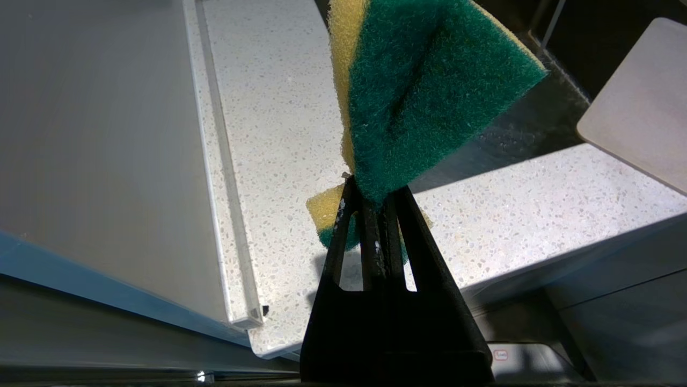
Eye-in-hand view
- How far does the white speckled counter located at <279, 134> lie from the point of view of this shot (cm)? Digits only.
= 39.8
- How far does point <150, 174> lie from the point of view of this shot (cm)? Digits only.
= 19.7
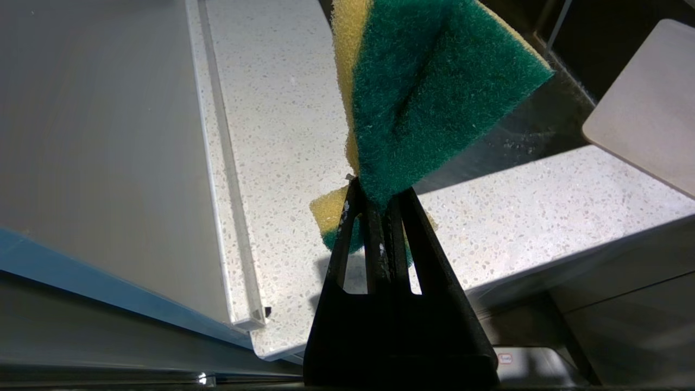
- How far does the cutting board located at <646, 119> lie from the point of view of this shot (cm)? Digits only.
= 39.9
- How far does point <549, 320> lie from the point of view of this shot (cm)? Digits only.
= 102.4
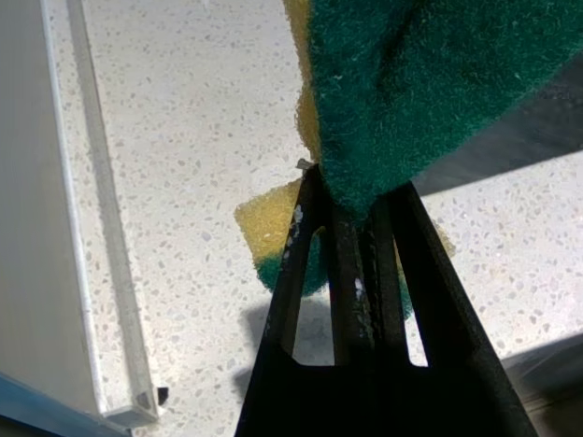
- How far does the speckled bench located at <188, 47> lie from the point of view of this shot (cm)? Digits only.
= 41.7
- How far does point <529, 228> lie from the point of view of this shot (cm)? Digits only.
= 34.8
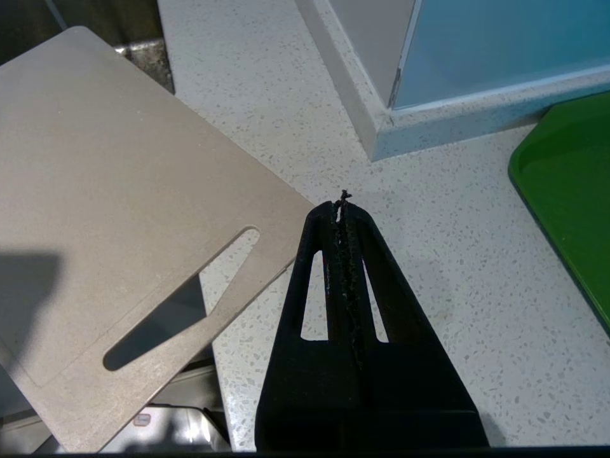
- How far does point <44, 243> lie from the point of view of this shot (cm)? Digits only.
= 32.7
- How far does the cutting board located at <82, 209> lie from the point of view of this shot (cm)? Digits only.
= 34.2
